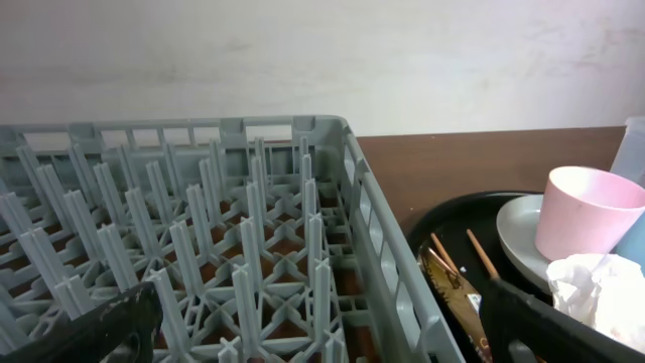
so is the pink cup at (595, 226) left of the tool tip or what No.
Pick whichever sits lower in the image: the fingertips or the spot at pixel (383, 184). The fingertips.
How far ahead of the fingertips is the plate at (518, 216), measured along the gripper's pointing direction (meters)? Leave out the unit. 0.258
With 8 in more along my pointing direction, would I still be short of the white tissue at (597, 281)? No.
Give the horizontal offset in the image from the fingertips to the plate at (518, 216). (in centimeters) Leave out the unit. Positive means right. +23.1
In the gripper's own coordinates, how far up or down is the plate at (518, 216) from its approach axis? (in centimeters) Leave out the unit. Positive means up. -13.4
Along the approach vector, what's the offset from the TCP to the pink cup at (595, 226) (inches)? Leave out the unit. 6.7
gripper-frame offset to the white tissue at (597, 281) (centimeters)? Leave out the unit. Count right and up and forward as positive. [+21.3, -10.8, +12.2]
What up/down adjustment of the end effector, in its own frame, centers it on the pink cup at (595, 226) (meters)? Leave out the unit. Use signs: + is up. -0.089
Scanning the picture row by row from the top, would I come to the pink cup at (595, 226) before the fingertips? Yes.
